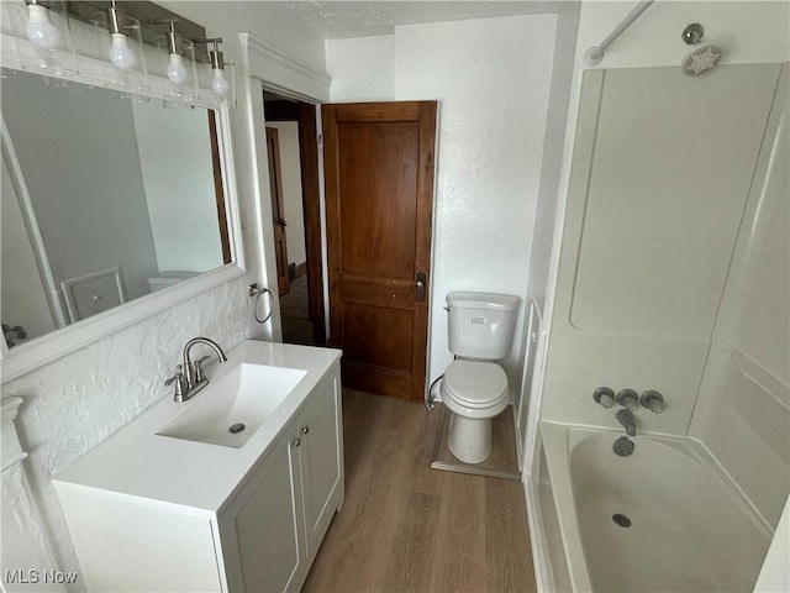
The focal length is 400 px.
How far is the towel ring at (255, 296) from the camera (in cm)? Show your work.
Edge pixels: (254, 283), (264, 324)
Real size ≈ 20.1 cm
Size in the image = √((264 - 254)² + (324 - 283)²) = 42 px
Depth = focal length × real size / size in the image = 400 × 20.1 / 42 = 191.4 cm
